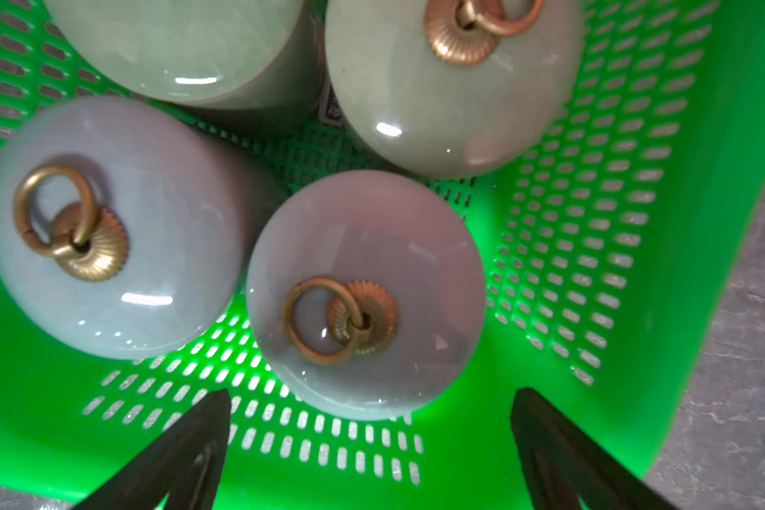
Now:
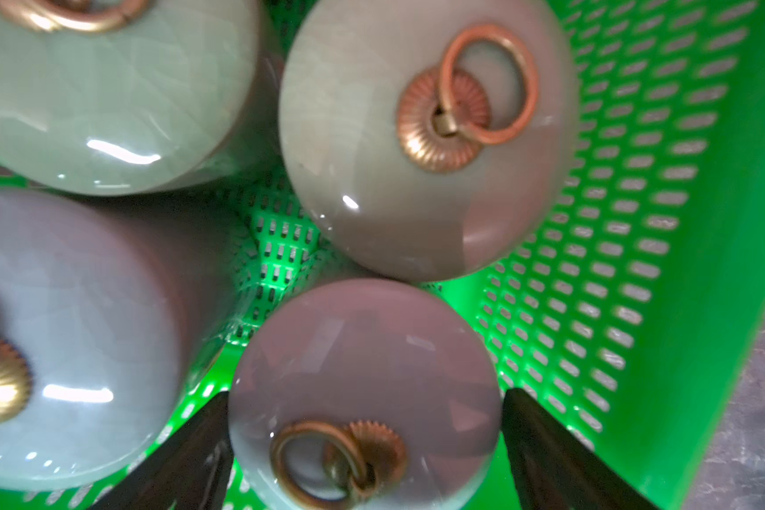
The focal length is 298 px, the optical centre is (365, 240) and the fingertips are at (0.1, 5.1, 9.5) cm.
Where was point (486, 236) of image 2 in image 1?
[499, 134]
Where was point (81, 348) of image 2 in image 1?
[166, 223]
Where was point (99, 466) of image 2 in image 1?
[174, 341]
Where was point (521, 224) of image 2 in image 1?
[530, 126]
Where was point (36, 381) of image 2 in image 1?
[132, 246]
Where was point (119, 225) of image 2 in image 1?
[193, 130]
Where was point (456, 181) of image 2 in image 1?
[475, 75]
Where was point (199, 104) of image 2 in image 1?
[263, 19]
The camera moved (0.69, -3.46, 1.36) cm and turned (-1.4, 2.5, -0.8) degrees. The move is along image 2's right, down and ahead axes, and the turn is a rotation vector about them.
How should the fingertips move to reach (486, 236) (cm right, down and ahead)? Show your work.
Same point in image 1: (499, 134)
Lens distortion: small
Without the rotation = (499, 134) rotated by (1.4, -2.5, 0.8) degrees = (486, 130)
Parallax in y = 130 − 236 = -106 px
Pixels from centre = 130 − 240 = -110 px
Depth = (focal length × move down − pixels from centre × move ahead) ÷ parallax = (298 × (-3.46) − (-110) × 1.36) ÷ (-106) = (-1031.08 − (-149.6)) ÷ (-106) = -881.48 ÷ (-106) = 8.3 cm
Right of the camera = (x − centre x) × depth ÷ focal length = (486 − 365) × 8.3 ÷ 298 = 3.4 cm
Down from the camera = (y − centre y) × depth ÷ focal length = (236 − 240) × 8.3 ÷ 298 = -0.1 cm
Offset = (right, down, depth) − fingertips = (3.4, -0.1, 8.3) − (0.1, 5.1, 9.5) = (3.3, -5.2, -1.2) cm
Would closing now pinch that exact spot? no
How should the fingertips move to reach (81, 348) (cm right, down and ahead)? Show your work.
Same point in image 1: (166, 223)
Lens distortion: small
Without the rotation = (166, 223) rotated by (1.4, -2.5, 0.8) degrees = (147, 212)
Parallax in y = 212 − 348 = -136 px
Pixels from centre = 212 − 240 = -28 px
Depth = (focal length × move down − pixels from centre × move ahead) ÷ parallax = (298 × (-3.46) − (-28) × 1.36) ÷ (-136) = (-1031.08 − (-38.08)) ÷ (-136) = -993 ÷ (-136) = 7.3 cm
Right of the camera ≈ -7.0 cm
Down from the camera ≈ 2.5 cm
Offset = (right, down, depth) − fingertips = (-7.0, 2.5, 7.3) − (0.1, 5.1, 9.5) = (-7.1, -2.6, -2.2) cm
Would closing now pinch that exact spot? no
